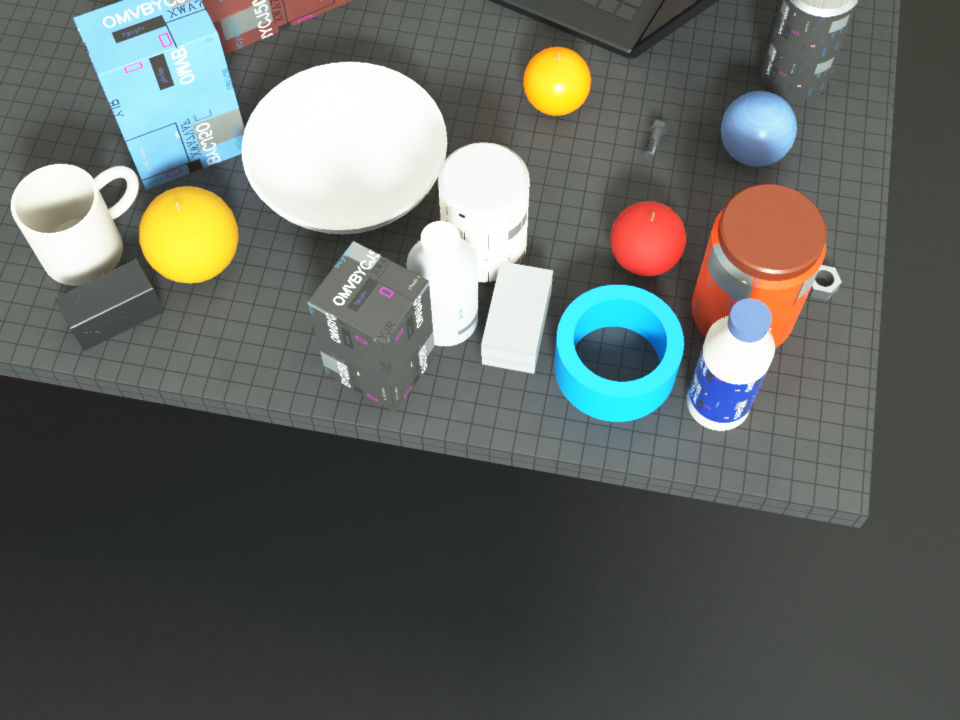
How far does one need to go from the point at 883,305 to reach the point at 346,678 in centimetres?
107.3

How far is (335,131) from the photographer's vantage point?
3.885ft

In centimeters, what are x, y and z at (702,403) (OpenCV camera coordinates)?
(17.9, 3.5, 102.7)

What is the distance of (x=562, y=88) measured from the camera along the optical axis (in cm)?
115.2

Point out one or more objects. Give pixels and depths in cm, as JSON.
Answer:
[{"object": "bowl", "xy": [344, 147], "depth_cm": 117.8}, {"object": "bottle", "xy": [732, 366], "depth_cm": 95.7}]

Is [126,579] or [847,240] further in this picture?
[126,579]

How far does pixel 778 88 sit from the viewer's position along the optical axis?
119.3 centimetres

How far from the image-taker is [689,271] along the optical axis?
112.1 cm

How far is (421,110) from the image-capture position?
1.157 m

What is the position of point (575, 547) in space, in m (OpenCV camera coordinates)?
(0.147, 0.288, 1.964)

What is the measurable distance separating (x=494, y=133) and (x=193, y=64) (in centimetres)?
28.5

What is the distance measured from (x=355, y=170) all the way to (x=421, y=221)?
8.1 centimetres

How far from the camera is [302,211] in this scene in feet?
3.730

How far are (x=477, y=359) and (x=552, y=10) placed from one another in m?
0.379

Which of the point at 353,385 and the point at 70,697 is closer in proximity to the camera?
the point at 353,385

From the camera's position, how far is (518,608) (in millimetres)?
1922

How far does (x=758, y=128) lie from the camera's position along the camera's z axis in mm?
1116

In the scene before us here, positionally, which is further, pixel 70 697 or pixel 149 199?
pixel 70 697
